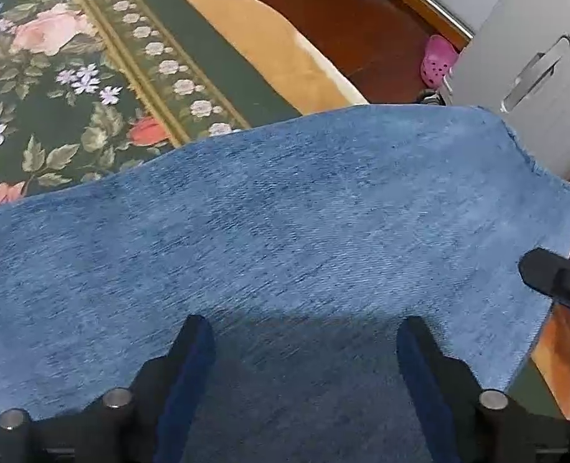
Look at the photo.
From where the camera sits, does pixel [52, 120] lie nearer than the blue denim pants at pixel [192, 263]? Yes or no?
No
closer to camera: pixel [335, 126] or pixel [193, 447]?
Out of pixel [335, 126] and pixel [193, 447], closest to the camera is pixel [193, 447].
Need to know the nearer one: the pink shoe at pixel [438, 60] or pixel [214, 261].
Weighing the pink shoe at pixel [438, 60] against pixel [214, 261] for camera distance, the nearer is pixel [214, 261].
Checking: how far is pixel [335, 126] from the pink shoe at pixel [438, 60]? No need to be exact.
A string stretched from pixel [335, 126] to the pink shoe at pixel [438, 60] would measure 0.99 m.
